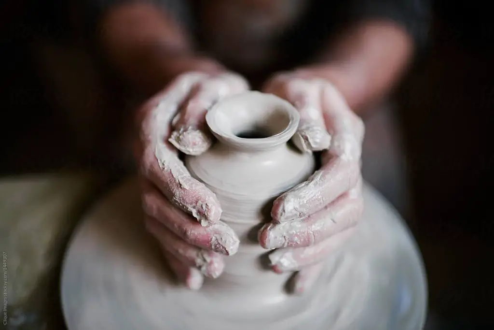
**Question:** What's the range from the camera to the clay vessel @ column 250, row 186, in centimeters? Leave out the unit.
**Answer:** 42

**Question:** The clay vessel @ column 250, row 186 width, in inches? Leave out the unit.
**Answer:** 3

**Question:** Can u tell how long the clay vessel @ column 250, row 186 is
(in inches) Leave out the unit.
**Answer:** 6

